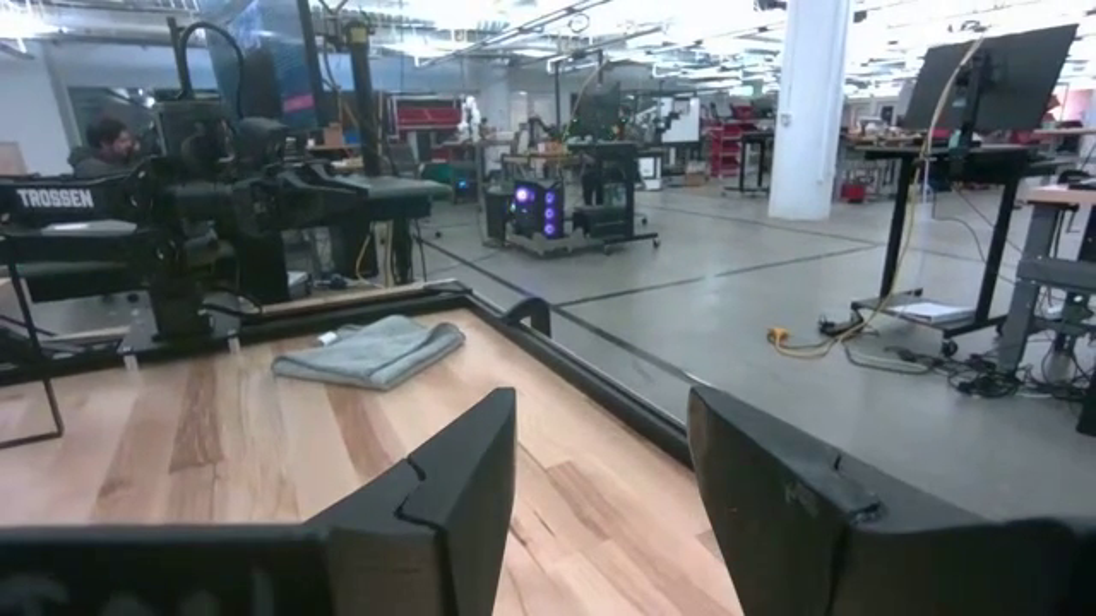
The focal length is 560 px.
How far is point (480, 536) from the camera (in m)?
0.075
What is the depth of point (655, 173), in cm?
609.9
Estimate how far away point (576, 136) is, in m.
4.861
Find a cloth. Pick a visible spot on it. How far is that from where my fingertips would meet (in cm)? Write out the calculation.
Where the fingertips would meet: pixel (604, 405), depth ≈ 10.9 cm
Cloth: pixel (379, 353), depth ≈ 62.7 cm
Ahead = object depth - fingertip depth = 62.7 - 10.9 = 51.8 cm
Right of the fingertips ≈ -20.4 cm
Down from the fingertips ≈ 3.0 cm
Distance = √(ahead² + right² + down²) = √(51.8² + (-20.4)² + 3.0²) = 55.8 cm
